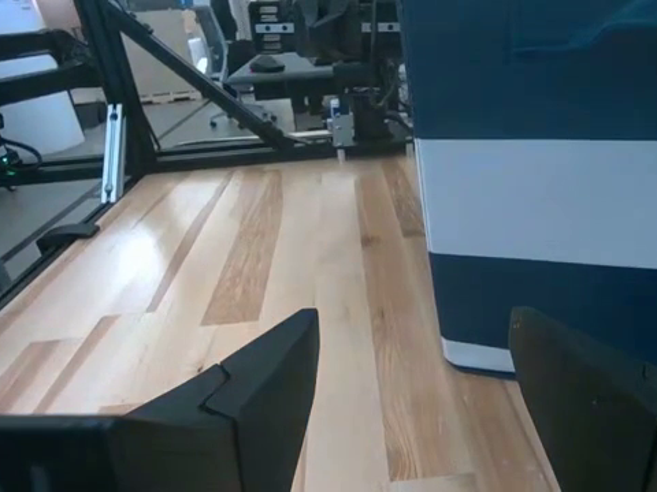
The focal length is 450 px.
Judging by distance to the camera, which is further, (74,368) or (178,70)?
(178,70)

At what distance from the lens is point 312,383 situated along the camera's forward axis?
0.098 metres

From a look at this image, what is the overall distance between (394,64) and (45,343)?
1.766 ft

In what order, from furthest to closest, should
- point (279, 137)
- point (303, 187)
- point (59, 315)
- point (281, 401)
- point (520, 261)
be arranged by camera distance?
point (279, 137) > point (303, 187) > point (59, 315) > point (520, 261) > point (281, 401)

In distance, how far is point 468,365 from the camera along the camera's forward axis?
0.280 metres

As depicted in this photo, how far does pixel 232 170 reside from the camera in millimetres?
711

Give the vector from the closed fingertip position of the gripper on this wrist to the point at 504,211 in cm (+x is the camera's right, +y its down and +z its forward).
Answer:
(6.6, -3.6, 10.6)

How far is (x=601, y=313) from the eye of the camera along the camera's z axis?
0.224m

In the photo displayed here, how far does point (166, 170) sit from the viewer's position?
2.404 feet

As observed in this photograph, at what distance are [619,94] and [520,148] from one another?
4.3cm

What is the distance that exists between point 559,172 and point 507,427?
14.7cm

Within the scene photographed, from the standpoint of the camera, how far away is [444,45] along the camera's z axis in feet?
0.596

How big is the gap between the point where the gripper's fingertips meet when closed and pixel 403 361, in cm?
20.4

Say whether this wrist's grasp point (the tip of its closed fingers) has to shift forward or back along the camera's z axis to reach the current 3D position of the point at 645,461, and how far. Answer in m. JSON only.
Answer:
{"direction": "back", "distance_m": 0.051}

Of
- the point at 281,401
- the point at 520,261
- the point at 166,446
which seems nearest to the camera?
the point at 166,446

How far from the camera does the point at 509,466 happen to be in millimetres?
224

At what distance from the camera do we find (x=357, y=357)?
310 millimetres

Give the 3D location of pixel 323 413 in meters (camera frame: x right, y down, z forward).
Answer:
(-0.002, 0.102, 0.271)

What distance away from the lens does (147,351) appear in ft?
1.126

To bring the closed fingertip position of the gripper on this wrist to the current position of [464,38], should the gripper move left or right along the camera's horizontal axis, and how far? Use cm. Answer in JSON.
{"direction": "right", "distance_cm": 3.5}

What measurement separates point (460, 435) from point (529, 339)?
18.0 centimetres

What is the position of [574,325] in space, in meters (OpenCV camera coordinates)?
(0.137, 0.045, 0.234)

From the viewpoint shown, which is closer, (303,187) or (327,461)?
(327,461)

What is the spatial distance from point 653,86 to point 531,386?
5.69 inches

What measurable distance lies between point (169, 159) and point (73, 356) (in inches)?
17.48

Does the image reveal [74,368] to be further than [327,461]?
Yes

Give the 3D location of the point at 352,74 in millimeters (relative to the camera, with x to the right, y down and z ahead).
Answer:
(37, -251, 647)
